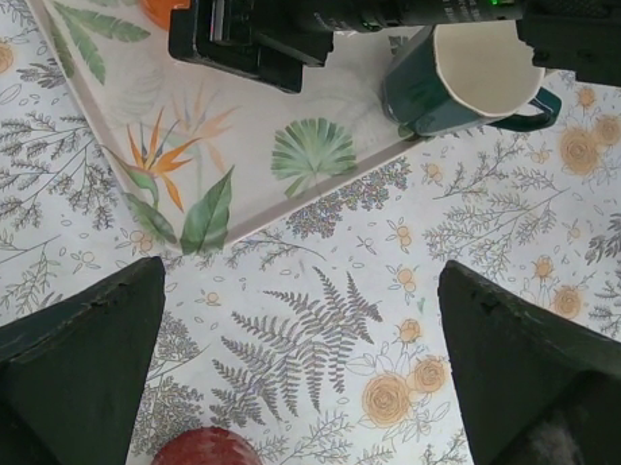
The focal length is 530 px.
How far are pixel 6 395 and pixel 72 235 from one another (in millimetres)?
333

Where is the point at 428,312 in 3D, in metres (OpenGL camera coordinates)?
(0.097, -0.065, -0.440)

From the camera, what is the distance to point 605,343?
0.09m

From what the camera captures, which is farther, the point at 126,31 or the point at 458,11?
the point at 126,31

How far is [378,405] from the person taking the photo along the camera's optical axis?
423 mm

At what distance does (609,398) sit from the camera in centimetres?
6.8

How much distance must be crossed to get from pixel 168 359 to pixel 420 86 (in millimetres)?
264

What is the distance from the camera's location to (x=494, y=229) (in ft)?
1.51

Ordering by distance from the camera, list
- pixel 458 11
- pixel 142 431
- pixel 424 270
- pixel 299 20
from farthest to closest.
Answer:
pixel 424 270 > pixel 142 431 > pixel 299 20 > pixel 458 11

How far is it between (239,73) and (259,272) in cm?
19.4

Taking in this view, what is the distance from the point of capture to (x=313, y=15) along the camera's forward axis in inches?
9.03

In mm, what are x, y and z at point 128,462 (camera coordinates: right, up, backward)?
(-128, -162, -376)

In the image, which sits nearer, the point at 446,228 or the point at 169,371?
the point at 169,371

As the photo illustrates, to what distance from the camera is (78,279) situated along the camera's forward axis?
376 millimetres

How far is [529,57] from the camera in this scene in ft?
1.15

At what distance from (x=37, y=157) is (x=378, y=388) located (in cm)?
31.3

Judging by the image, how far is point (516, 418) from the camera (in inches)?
3.79

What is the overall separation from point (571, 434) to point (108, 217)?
361 mm

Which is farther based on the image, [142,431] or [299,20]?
[142,431]

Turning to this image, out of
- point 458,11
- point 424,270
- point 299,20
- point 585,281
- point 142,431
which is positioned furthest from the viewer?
point 585,281

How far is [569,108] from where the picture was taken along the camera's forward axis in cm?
49.2

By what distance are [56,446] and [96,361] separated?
1.8 cm

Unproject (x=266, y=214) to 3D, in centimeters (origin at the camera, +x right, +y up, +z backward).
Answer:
(-3.4, 1.4, -40.9)
